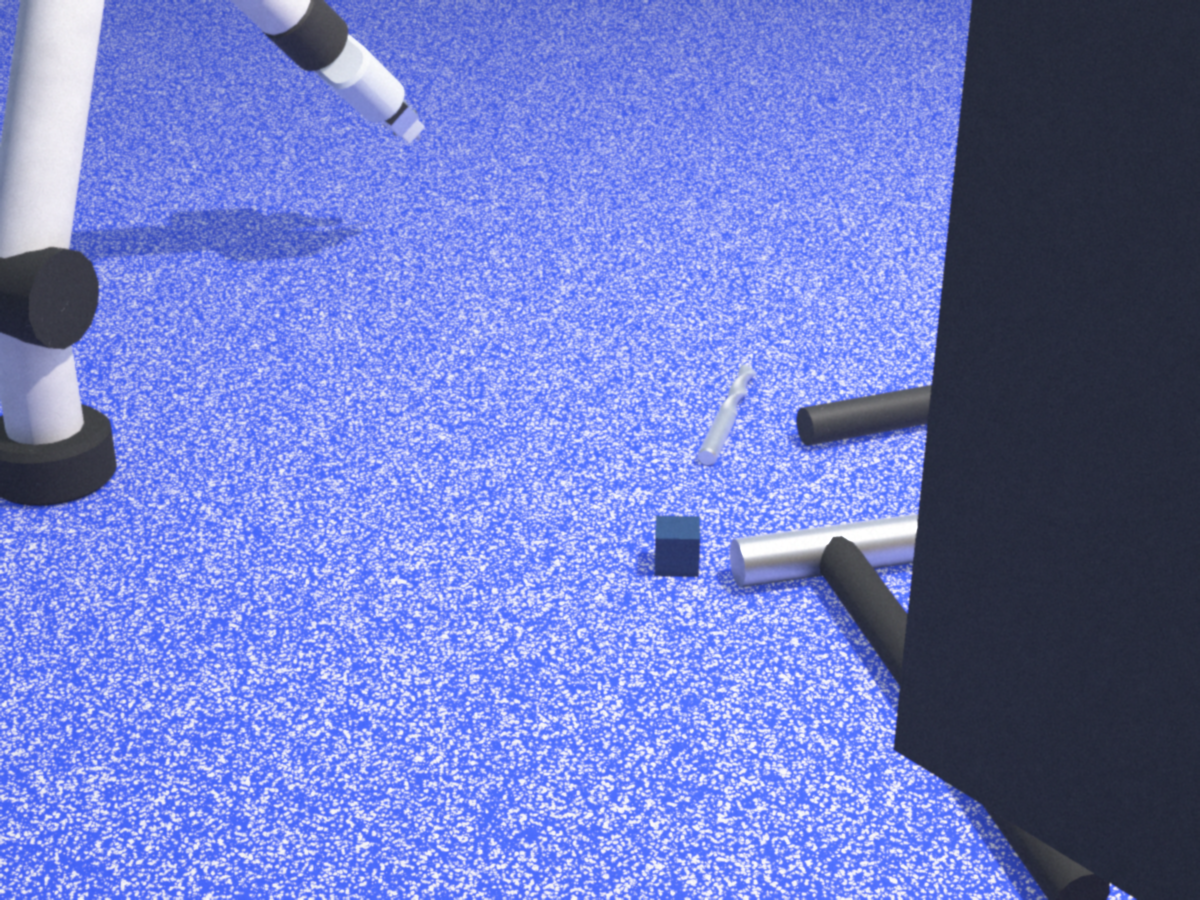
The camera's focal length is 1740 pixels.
lens-to-block seen at (677,546) distance (mm)	949
pixel (561,689) observed depth (mm)	866
camera depth of pixel (951,218) (mm)	578
pixel (884,721) distance from lens (mm)	844
pixel (867,600) distance from viewpoint (mm)	896
lens-to-pixel (783,119) distance (mm)	1683
lens-to-pixel (1105,33) distance (mm)	512
pixel (167,5) depth (mm)	2063
